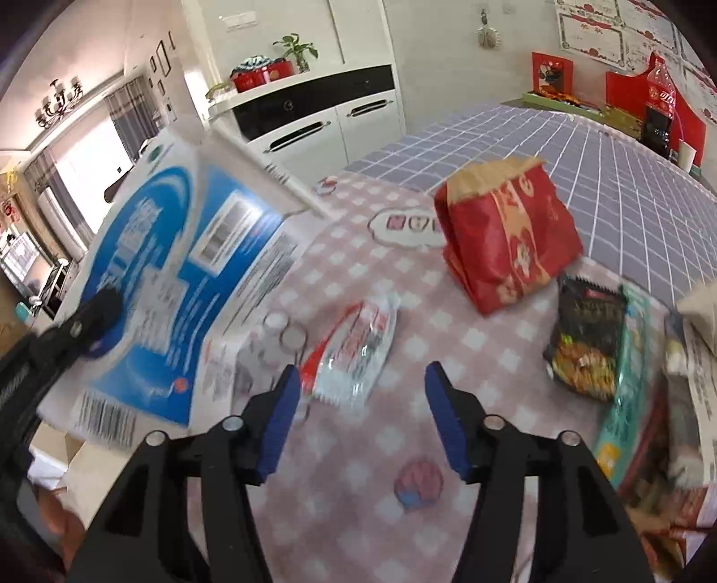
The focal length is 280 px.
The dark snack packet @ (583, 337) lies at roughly 120mm from the camera.
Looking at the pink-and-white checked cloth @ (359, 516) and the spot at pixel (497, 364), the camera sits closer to the pink-and-white checked cloth @ (359, 516).
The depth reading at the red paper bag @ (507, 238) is 138mm.
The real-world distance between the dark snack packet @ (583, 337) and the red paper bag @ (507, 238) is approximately 74mm.
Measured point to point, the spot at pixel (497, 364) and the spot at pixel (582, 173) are 332mm apart.
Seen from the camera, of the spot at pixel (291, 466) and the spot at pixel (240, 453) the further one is the spot at pixel (291, 466).
